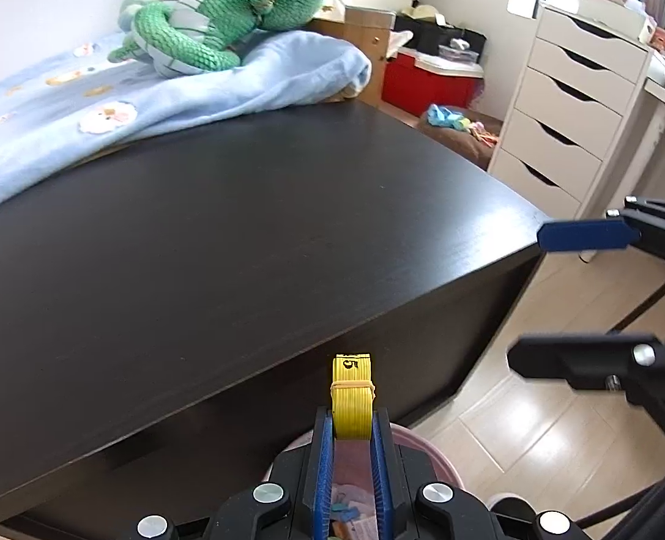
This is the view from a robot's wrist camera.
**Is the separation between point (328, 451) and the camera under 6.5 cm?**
Nope.

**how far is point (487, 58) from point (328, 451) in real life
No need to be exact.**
193 cm.

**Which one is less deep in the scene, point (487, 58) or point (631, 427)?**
Point (631, 427).

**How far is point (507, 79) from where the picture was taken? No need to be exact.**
148 cm.

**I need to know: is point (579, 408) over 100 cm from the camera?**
Nope.

